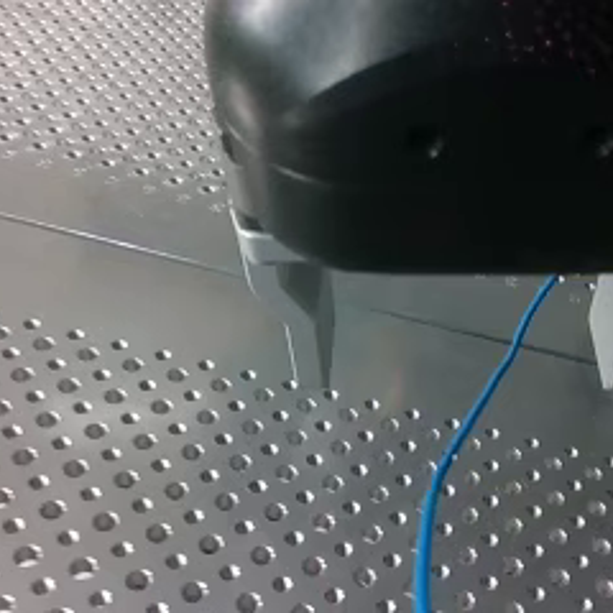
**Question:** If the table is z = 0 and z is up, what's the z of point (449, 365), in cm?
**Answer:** 0.0 cm

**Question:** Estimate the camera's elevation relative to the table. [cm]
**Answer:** 27.1 cm

